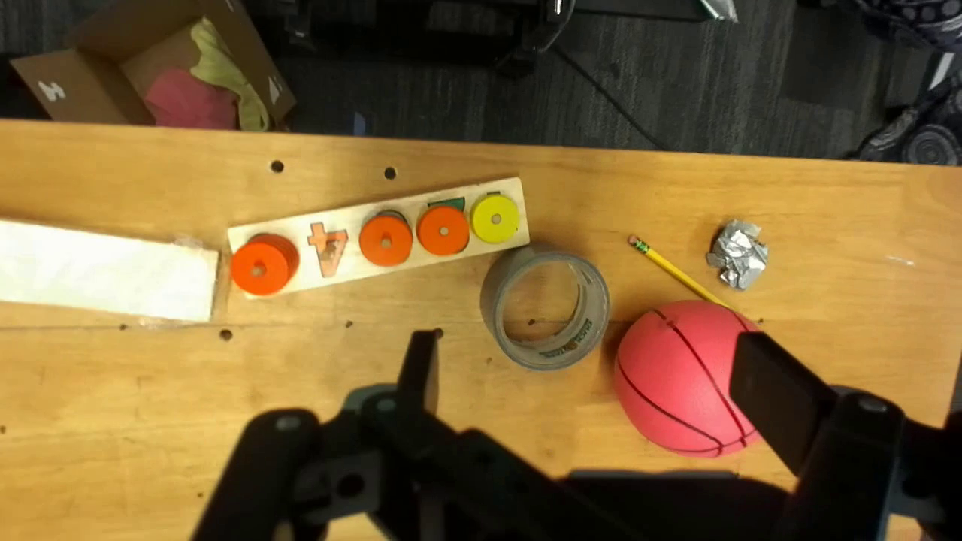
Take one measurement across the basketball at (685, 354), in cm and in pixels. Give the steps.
Actual span ≈ 11.0 cm
Opposite edges: (684, 300), (687, 455)
Span in the image = √((687 - 684)² + (455 - 300)²) = 155 px
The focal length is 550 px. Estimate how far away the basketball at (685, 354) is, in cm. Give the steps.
Depth = focal length · actual span / span in the image = 550 · 11.0 / 155 = 39.0 cm
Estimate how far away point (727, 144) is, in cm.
145.1
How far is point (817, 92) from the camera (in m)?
1.467
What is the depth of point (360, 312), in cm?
42.7
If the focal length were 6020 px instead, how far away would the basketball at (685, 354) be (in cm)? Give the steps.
Depth = focal length · actual span / span in the image = 6020 · 11.0 / 155 = 427.2 cm
